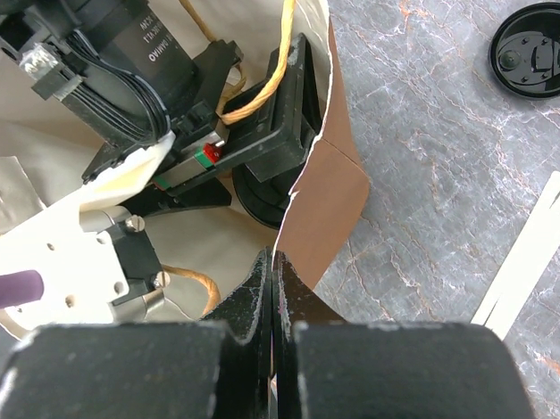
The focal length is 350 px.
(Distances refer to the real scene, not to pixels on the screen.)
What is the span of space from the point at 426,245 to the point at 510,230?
0.270 feet

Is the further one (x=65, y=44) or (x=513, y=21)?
(x=513, y=21)

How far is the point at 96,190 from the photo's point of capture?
114 millimetres

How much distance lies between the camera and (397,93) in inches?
14.34

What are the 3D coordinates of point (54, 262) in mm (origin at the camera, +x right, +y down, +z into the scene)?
(-67, 16, 103)

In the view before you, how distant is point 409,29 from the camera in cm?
36.3

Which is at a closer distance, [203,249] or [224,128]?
[224,128]

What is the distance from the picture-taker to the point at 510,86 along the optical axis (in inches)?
12.97

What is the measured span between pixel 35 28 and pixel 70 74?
1.9cm

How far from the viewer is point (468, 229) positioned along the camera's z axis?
353 mm

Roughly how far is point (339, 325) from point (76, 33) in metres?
0.142

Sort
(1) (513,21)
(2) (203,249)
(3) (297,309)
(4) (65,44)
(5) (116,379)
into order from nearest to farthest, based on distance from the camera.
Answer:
1. (5) (116,379)
2. (3) (297,309)
3. (4) (65,44)
4. (2) (203,249)
5. (1) (513,21)

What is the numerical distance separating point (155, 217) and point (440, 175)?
279mm

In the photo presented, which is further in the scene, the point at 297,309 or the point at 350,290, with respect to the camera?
the point at 350,290

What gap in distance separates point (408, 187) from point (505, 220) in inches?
3.94

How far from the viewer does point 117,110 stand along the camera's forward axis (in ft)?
0.464

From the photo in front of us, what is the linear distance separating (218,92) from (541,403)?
0.420 m

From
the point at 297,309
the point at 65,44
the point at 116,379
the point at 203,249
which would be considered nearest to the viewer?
the point at 116,379

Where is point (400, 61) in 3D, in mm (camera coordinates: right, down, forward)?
(126, -155, 364)

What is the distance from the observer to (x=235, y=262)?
26.8 cm

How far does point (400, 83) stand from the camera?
0.364 metres

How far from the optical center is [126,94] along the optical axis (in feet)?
0.453

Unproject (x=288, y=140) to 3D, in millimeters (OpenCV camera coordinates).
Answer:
(3, -24, 124)
